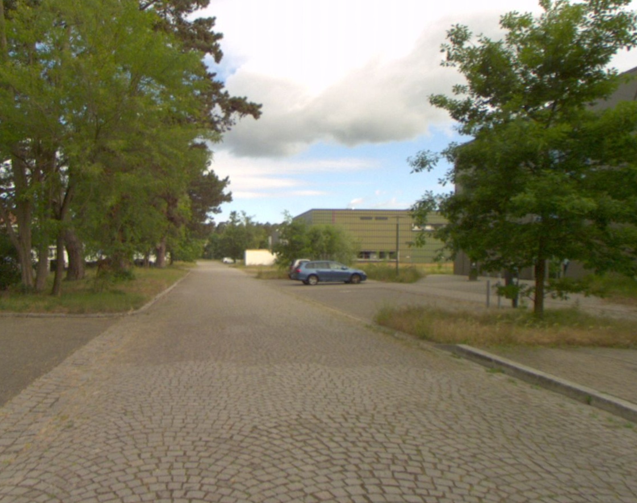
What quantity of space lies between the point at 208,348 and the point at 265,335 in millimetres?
1895

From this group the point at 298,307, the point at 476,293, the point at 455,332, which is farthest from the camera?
the point at 476,293

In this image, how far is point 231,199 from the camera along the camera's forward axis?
54.3 m

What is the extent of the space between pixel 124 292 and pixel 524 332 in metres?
14.0

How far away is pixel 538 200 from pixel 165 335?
24.4ft

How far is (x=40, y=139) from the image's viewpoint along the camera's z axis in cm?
1177

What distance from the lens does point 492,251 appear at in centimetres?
1214

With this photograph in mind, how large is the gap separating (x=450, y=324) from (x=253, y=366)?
5155mm

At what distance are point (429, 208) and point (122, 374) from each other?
25.4 feet

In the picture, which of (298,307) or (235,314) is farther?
(298,307)

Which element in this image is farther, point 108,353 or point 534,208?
point 534,208

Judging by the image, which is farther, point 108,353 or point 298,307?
point 298,307

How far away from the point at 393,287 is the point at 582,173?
17156mm

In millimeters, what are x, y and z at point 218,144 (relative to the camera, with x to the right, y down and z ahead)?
(-2618, -2711, 12843)

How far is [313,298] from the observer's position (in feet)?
74.0

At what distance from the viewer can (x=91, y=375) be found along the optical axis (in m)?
6.96

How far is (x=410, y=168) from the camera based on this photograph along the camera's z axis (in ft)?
39.0

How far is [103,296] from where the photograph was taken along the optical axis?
15.9 m

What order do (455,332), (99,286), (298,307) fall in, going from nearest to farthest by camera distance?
(455,332), (298,307), (99,286)

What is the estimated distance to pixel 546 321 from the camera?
11.9 m

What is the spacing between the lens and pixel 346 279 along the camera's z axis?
3243cm

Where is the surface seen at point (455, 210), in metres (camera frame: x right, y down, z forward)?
(2.64, -0.83, 11.59)

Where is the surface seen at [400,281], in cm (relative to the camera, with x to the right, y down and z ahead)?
(450, 181, 3326)
